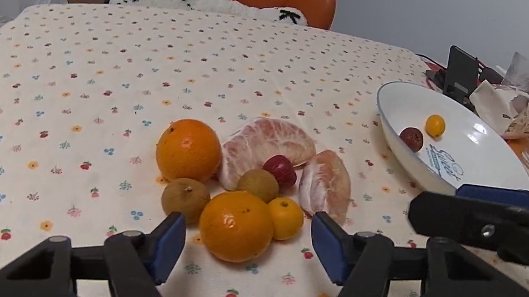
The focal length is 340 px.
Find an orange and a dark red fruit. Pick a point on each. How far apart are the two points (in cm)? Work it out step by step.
Orange: pixel (237, 225), depth ~ 16.7 cm
Dark red fruit: pixel (277, 165), depth ~ 22.5 cm
Difference in the image plane ~ 3.6 cm
Depth difference = 22.5 - 16.7 = 5.8 cm
Distance = sqrt(difference in the image plane**2 + depth difference**2) = sqrt(3.6**2 + 5.8**2) = 6.8 cm
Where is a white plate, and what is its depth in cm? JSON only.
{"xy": [469, 153], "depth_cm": 34.3}
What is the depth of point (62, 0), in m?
1.304
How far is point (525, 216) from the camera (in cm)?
8.7
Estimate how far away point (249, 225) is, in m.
0.170
